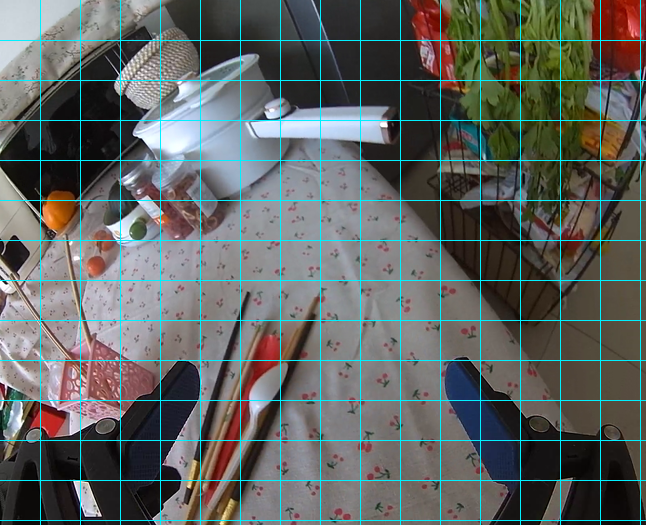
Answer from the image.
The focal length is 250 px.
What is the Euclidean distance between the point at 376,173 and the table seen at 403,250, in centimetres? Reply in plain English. It's about 15.6 centimeters.
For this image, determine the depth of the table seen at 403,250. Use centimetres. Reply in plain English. The depth is 31.0 centimeters.
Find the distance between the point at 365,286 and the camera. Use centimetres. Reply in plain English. 30.0 centimeters.
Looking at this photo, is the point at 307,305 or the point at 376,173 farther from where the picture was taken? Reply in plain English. The point at 376,173 is farther.
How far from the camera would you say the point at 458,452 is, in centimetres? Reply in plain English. About 17.8 centimeters from the camera.
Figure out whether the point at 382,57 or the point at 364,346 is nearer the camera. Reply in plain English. It looks like the point at 364,346 is nearer.
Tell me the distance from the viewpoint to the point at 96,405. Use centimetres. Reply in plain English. The point at 96,405 sits about 21.8 centimeters away.
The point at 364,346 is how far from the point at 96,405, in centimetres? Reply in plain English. Estimated: 28.5 centimeters.
